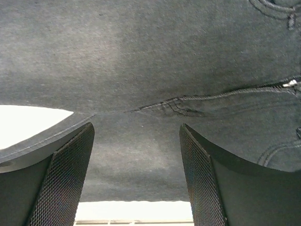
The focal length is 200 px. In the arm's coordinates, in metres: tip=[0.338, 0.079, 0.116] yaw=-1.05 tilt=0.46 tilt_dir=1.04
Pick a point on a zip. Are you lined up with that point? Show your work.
Zip: at (292, 84)
Spot straight below the gripper: (159, 84)
Offset right in the picture ~ 0.133 m
Offset up in the picture ~ 0.011 m
Picture right, in the arm's axes = (cos(yaw), sin(yaw)) = (cos(-1.05), sin(-1.05)) = (0.498, -0.867)
Picture up, in the arm's axes = (-sin(yaw), cos(yaw)) = (0.867, 0.498)
Move = offset right * picture right + offset up * picture up = 0.133 * (0.498, -0.867) + 0.011 * (0.867, 0.498) = (0.076, -0.110) m
Goal = tip + move = (0.338, 0.079) + (0.076, -0.110) = (0.414, -0.031) m
Length of the move = sqrt(0.076**2 + (-0.110)**2) = 0.134 m
Lined up (within 0.02 m)? 0.134 >= 0.02, so no
